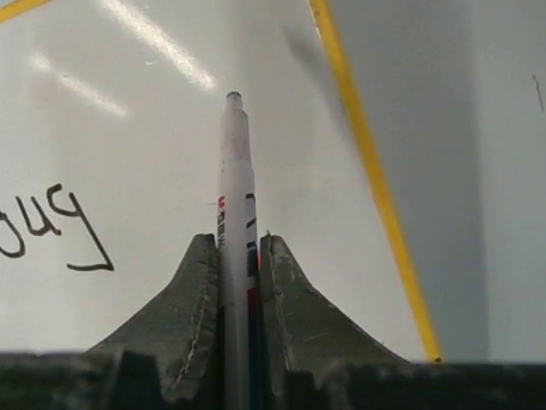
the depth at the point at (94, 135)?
25.6 centimetres or so.

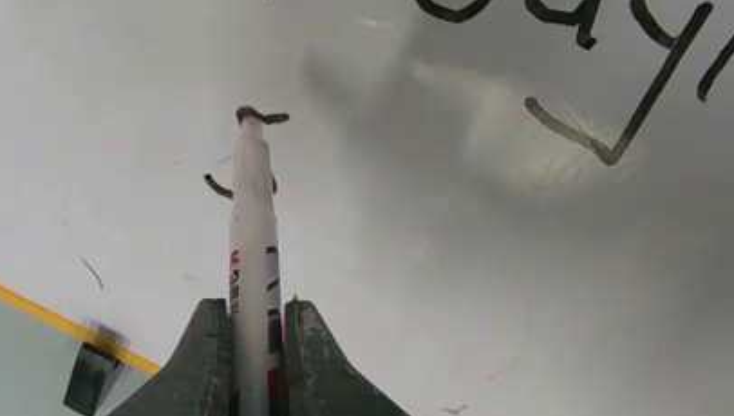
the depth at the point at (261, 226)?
14.6 centimetres or so.

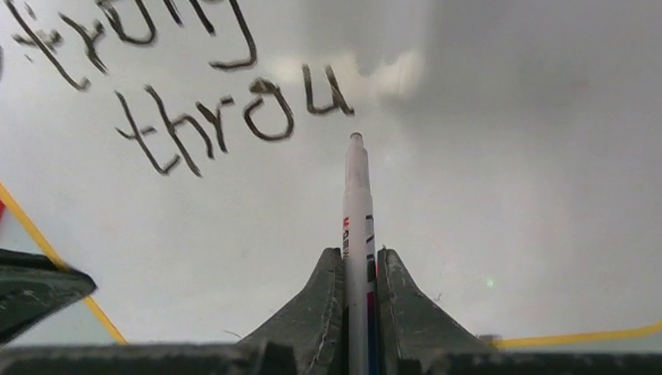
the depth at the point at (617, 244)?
23.2 centimetres or so.

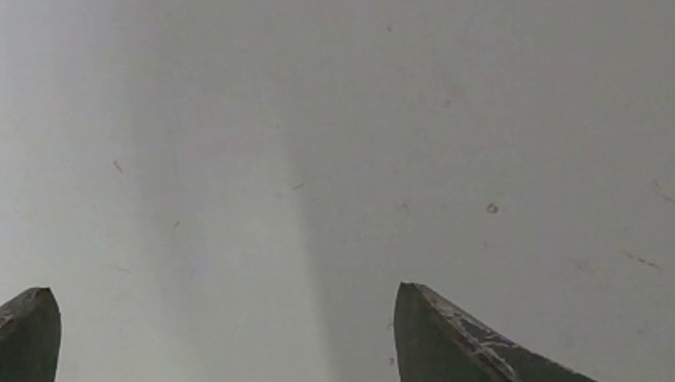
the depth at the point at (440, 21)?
31.8 centimetres or so.

